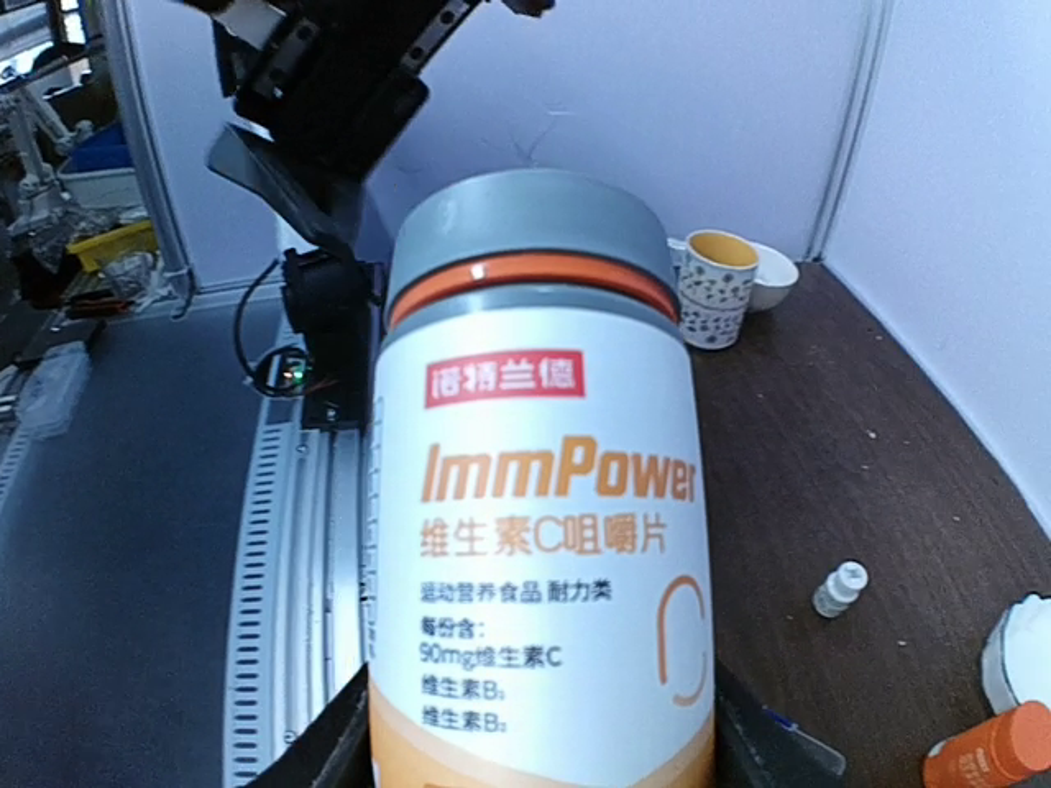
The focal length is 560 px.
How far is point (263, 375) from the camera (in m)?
0.58
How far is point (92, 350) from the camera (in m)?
0.61
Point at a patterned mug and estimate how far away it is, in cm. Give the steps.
Pixel: (716, 320)
Edge pixels: (711, 231), (725, 347)
Span in the image = √((725 - 711)² + (347 - 231)²) = 117 px
Real span ≈ 13.8 cm
Depth = focal length × real span / span in the image = 560 × 13.8 / 117 = 66.1 cm
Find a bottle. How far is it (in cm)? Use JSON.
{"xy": [848, 581], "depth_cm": 36.6}
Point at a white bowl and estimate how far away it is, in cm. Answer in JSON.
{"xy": [779, 274], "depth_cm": 66.7}
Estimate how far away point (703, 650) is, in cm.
6.6
